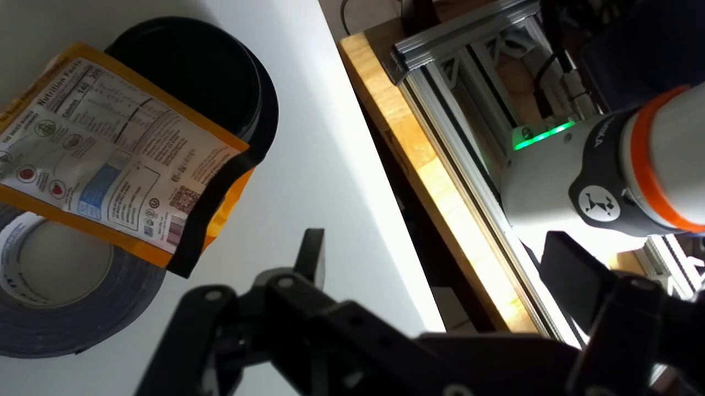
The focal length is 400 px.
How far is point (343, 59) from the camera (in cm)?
49.8
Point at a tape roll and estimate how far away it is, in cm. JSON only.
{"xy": [57, 319], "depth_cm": 31.0}
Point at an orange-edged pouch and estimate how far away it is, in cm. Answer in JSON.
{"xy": [123, 166], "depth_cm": 31.0}
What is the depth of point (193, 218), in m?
0.303
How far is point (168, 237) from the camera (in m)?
0.316
